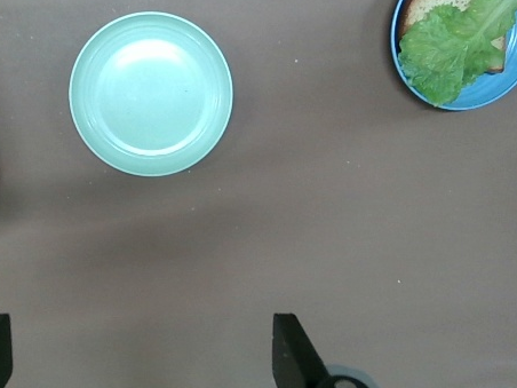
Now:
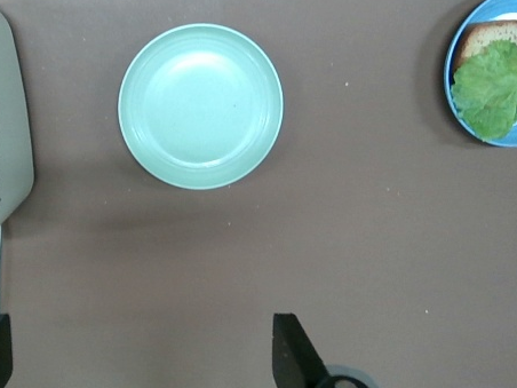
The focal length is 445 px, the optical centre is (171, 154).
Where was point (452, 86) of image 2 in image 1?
[399, 54]
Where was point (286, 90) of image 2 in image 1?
[235, 72]
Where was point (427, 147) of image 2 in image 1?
[382, 117]
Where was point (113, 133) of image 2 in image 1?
[70, 127]
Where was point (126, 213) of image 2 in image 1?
[89, 206]
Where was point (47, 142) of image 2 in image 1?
[5, 142]
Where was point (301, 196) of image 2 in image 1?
[262, 175]
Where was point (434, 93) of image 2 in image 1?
[382, 62]
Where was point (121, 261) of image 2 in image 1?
[90, 254]
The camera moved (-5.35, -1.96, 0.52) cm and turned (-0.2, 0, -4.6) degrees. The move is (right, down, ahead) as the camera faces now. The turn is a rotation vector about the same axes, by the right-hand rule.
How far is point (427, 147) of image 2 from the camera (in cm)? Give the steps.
Same point in image 1: (382, 117)
Lens distortion: small
Without the rotation = (382, 117) rotated by (0.2, 0, 4.6) degrees = (384, 132)
Parallax in x = 384 - 427 = -43 px
Pixels from centre = 384 - 171 = 213 px
Depth = (focal length * move right - pixels from centre * move ahead) / parallax = (445 * (-5.35) - 213 * 0.52) / (-43) = (-2380.75 - 110.76) / (-43) = -2491.51 / (-43) = 57.9 cm
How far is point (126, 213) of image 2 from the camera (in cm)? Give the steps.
Same point in image 1: (89, 206)
Lens distortion: small
Without the rotation = (89, 206) rotated by (0.2, 0, 4.6) degrees = (85, 198)
Parallax in x = 85 - 126 = -41 px
Pixels from centre = 85 - 171 = -86 px
Depth = (focal length * move right - pixels from centre * move ahead) / parallax = (445 * (-5.35) - (-86) * 0.52) / (-41) = (-2380.75 - (-44.72)) / (-41) = -2336.03 / (-41) = 57.0 cm
